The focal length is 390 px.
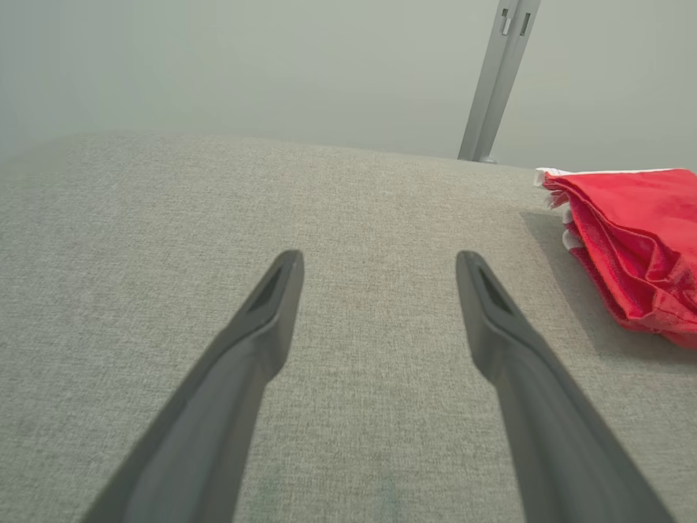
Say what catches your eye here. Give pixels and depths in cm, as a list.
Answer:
- garment (659, 238): 21.2 cm

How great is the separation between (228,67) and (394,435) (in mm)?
672

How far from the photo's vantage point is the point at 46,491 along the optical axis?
0.154 m

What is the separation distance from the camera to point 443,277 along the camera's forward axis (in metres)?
0.256

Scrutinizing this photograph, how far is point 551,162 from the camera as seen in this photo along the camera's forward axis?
0.758 meters

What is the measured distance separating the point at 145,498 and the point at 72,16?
82.0 cm

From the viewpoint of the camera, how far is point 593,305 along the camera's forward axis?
0.247 metres

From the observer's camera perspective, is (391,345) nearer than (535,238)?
Yes

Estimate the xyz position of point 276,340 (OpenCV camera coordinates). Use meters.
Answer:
(-0.015, 0.017, 0.084)

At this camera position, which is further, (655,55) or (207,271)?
(655,55)

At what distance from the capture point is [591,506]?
0.052 metres

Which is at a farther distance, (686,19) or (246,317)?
(686,19)

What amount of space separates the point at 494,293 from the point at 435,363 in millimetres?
125

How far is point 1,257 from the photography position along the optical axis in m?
0.246

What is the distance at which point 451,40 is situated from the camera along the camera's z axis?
2.027 feet

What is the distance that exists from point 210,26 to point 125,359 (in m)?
0.613

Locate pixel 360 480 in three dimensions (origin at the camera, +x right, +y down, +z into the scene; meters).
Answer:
(0.005, 0.092, 0.165)

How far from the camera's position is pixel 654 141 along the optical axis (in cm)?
72.0
